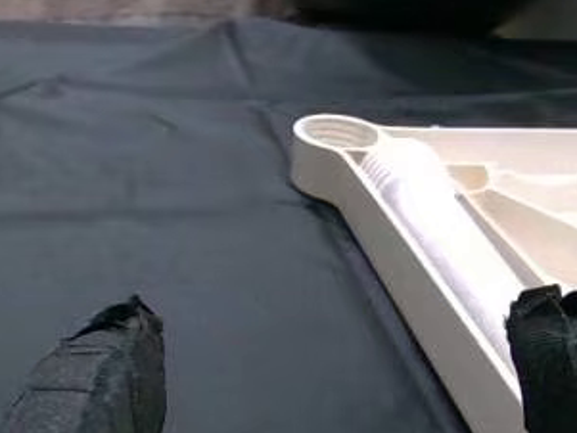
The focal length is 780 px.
Q: So how far away from us is the surface at <8, 163> in this picture? No need to be exact.
A: 48 centimeters
Q: How far does the surface at <495, 12> sit from the corner socket at <338, 140>? No need to be exact.
A: 42 centimeters
Q: Given the corner socket at <338, 140> and the surface at <495, 12>, return the one farther from the camera.
A: the surface at <495, 12>
Q: Does the gap between the lens and the surface at <323, 315> exceed 20 centimeters?
A: yes
Q: What is the depth value of the surface at <313, 315>? No need to be exact.
A: 38 centimeters
Q: the surface at <276, 364> vs the surface at <252, 204>, which is further away
A: the surface at <252, 204>
Q: The surface at <23, 227> — depth? No need to be exact.
A: 42 centimeters
Q: I need the actual distance from the surface at <313, 315> to the surface at <252, 204>, not the on-screen one. No need to be exact.
A: 11 centimeters
